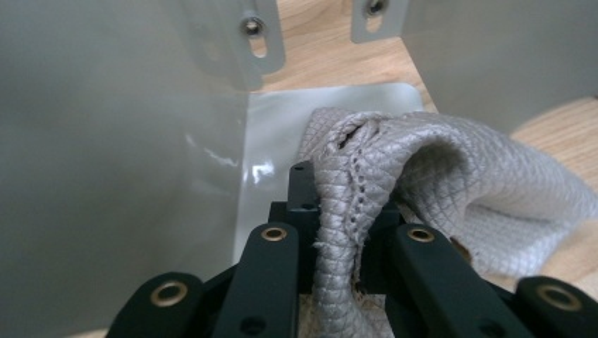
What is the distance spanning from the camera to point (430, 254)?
0.066m

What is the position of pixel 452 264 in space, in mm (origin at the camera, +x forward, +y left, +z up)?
(63, -32, -20)

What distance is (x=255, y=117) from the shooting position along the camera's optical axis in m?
0.153

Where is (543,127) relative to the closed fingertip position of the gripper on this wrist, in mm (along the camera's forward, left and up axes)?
(23, -99, 25)

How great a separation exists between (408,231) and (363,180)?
0.017m

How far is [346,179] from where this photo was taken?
8.3 centimetres

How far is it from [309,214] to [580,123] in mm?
138

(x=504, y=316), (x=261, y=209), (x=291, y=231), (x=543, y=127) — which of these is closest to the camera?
(x=504, y=316)

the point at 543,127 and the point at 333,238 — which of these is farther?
the point at 543,127

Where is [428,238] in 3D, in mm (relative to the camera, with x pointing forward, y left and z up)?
(72, -31, -17)

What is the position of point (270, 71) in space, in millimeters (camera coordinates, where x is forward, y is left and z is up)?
(162, 15, 52)

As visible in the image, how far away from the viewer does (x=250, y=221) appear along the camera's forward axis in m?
0.113

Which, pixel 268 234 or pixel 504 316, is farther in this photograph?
pixel 268 234

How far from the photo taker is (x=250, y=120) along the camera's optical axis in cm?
15.2

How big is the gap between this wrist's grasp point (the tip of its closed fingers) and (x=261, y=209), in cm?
2.6

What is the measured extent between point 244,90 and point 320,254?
0.104 meters

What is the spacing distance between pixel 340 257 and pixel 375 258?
0.035ft

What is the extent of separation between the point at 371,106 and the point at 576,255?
3.69 inches

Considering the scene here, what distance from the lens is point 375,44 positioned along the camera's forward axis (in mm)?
166

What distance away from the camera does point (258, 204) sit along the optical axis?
0.385 ft

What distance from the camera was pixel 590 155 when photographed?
0.419ft

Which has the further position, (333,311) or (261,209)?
(261,209)

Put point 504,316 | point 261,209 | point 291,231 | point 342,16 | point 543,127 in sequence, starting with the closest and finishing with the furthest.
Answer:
point 504,316 → point 291,231 → point 261,209 → point 543,127 → point 342,16

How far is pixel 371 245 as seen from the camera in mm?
81

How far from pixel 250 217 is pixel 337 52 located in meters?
0.105

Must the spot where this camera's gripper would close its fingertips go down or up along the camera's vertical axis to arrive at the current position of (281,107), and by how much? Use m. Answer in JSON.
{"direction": "up", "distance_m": 0.037}

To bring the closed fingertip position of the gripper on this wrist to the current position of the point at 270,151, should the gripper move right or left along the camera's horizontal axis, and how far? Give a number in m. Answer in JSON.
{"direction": "left", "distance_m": 0.024}
